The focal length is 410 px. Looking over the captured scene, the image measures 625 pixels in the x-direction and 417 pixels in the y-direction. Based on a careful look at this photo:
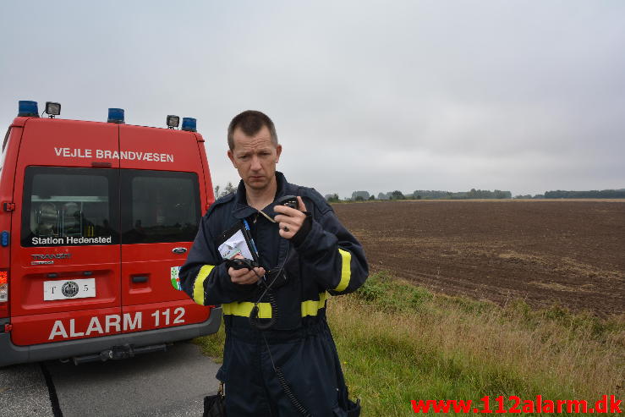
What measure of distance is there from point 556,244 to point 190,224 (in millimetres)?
23854

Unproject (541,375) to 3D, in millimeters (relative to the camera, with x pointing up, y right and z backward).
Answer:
(-1552, 2135, -3801)

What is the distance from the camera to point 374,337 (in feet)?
16.0

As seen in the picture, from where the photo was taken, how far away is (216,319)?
456 cm

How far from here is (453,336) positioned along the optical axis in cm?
483

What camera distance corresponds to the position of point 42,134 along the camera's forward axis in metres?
3.84

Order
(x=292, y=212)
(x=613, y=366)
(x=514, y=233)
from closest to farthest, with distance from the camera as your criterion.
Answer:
(x=292, y=212) → (x=613, y=366) → (x=514, y=233)

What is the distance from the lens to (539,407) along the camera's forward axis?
3201 millimetres

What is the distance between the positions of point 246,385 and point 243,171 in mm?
929

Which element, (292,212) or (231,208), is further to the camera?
(231,208)

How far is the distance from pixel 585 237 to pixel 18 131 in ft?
102

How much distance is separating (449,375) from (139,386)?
302 centimetres

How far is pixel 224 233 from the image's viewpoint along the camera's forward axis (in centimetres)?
180

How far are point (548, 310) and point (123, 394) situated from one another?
346 inches

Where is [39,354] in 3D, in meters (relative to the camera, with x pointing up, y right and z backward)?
(-1.32, -2.47, -3.68)

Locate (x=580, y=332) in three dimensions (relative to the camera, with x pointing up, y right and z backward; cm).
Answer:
(-228, 492, -748)

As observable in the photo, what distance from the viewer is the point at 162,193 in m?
4.40

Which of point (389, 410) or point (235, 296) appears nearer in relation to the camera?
point (235, 296)

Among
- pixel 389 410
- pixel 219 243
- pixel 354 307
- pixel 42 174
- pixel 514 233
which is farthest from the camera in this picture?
pixel 514 233

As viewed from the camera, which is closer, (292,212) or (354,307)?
(292,212)

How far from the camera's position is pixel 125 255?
4.11 metres

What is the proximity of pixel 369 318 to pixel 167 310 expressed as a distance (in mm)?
2936

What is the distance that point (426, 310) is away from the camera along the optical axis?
25.3 feet
